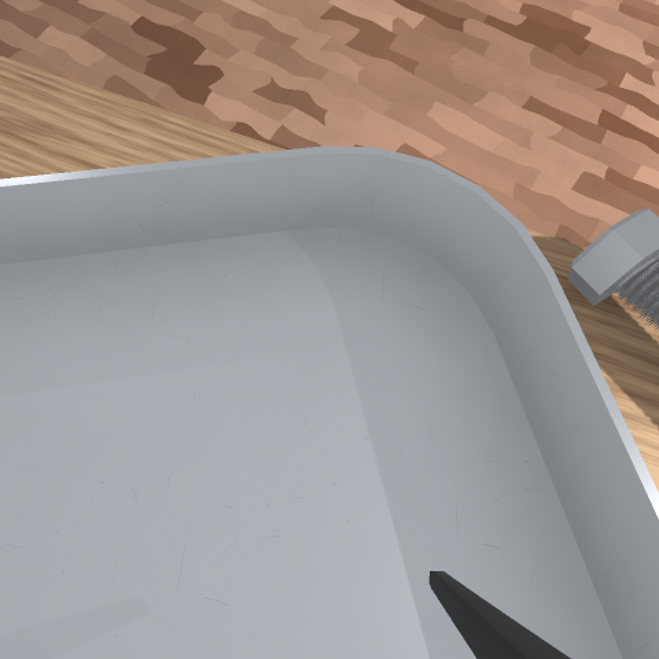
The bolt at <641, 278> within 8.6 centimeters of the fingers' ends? No
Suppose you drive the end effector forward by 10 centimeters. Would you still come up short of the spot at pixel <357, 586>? No
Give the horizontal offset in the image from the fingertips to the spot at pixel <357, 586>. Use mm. To be in line with the spot at pixel <357, 586>, the fingertips should slide 42 millimeters right.
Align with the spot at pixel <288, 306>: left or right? To grasp the spot at pixel <288, 306>, the jaws have to slide right.
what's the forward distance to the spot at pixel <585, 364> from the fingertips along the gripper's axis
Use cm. Ignoring sideways offset, the spot at pixel <585, 364> is ahead of the fingertips along the gripper's axis by 3.0 centimeters.
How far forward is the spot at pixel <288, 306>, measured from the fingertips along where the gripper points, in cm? The forward offset of the spot at pixel <288, 306> from the gripper's fingertips along the gripper's axis is 8.1 centimeters.
